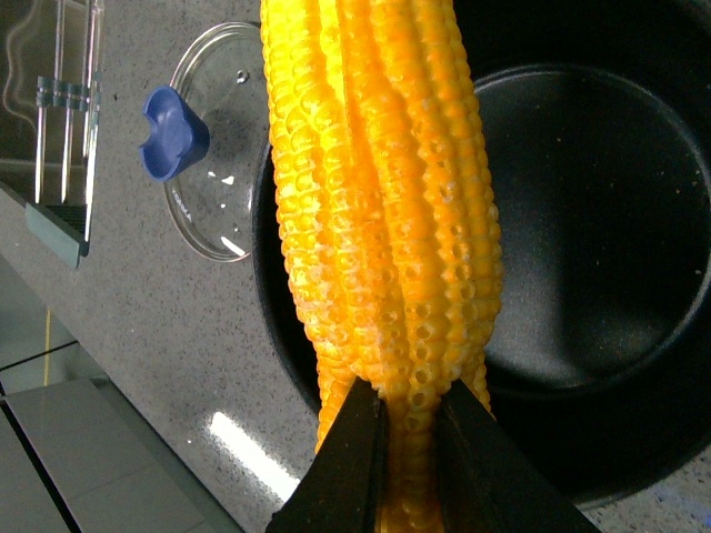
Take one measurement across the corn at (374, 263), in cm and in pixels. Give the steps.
Real span ≈ 4.5 cm
Endpoints: (286, 272), (500, 252)
Apparent span = √((500 − 286)² + (272 − 252)²) = 215 px
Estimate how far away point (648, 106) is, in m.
0.164
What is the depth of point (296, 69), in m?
0.089
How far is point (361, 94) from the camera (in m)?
0.083
